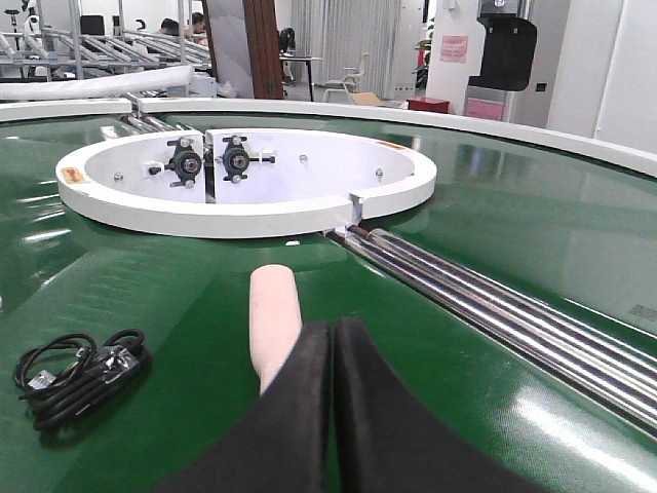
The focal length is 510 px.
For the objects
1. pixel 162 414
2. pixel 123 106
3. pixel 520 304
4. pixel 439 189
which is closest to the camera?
pixel 162 414

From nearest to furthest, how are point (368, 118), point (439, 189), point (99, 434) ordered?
point (99, 434) < point (439, 189) < point (368, 118)

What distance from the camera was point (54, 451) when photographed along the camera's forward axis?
1.023 feet

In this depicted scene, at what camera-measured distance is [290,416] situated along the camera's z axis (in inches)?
3.17

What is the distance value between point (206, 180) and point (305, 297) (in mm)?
670

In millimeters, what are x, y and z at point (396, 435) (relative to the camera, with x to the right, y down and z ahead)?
(10, 30, 75)

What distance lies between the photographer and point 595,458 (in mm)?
325

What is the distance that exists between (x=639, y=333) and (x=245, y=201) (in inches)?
33.54

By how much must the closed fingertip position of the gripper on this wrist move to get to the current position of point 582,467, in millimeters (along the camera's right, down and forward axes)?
(156, 118, 197)

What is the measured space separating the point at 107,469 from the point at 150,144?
796 millimetres

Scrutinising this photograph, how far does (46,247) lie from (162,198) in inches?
17.81

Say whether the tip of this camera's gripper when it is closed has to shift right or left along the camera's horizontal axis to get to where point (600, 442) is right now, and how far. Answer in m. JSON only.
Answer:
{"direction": "right", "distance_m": 0.178}

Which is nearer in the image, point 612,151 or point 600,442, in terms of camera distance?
point 600,442

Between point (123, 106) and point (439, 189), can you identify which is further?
point (123, 106)

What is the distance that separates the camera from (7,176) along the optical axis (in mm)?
847

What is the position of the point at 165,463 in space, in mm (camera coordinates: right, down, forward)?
(-101, 142, 311)

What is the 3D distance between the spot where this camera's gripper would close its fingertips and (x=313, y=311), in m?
0.372

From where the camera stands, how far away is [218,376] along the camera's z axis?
390mm

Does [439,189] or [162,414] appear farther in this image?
[439,189]

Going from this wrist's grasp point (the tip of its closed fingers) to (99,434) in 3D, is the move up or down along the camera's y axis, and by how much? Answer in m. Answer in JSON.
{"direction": "down", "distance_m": 0.101}

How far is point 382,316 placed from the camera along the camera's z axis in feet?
1.595

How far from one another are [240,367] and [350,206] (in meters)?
0.330

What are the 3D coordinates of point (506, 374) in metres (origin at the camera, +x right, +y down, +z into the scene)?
(0.141, 0.116, 0.411)

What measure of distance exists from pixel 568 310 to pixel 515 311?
5.7 centimetres

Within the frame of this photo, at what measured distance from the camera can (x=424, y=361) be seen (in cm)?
42.2

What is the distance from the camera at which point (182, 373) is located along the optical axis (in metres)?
0.392

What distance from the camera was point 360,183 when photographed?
1.102 meters
